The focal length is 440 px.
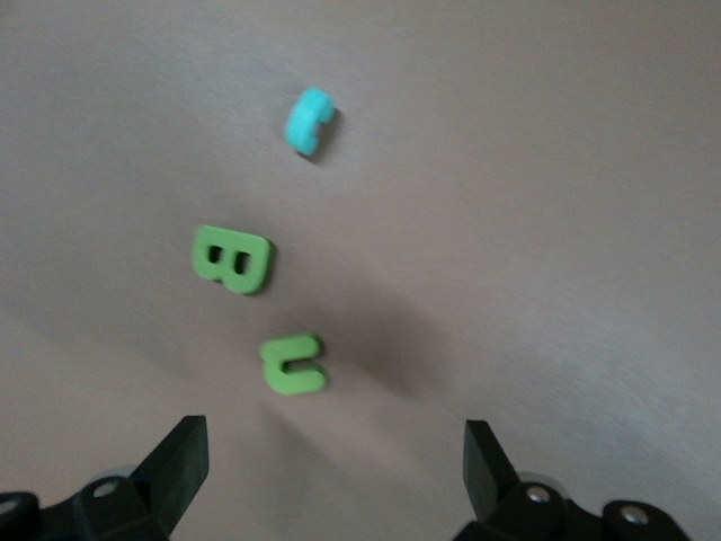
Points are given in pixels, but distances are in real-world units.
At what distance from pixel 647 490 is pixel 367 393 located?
12.6 cm

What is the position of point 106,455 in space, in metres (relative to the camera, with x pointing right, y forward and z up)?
(-0.117, 0.197, -0.082)

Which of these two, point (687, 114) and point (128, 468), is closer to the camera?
point (687, 114)

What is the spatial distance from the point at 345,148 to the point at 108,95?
104mm

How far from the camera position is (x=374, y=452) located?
0.623 ft

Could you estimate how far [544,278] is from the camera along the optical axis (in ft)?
0.592

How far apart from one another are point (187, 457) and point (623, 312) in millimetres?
174

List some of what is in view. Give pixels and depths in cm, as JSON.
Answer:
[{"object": "light blue letter", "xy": [310, 121], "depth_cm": 16.2}, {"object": "green curved letter", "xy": [274, 366], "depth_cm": 18.1}]

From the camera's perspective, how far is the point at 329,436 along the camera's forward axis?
0.625 ft

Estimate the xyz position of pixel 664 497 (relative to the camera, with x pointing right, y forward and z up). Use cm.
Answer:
(12.8, 18.5, -9.5)

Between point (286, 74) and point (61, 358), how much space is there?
0.160 metres

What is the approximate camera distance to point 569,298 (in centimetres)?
18.0

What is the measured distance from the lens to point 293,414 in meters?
0.191

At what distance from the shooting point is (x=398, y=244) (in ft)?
0.600

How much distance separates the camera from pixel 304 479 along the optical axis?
0.192 m

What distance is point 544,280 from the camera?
180 mm
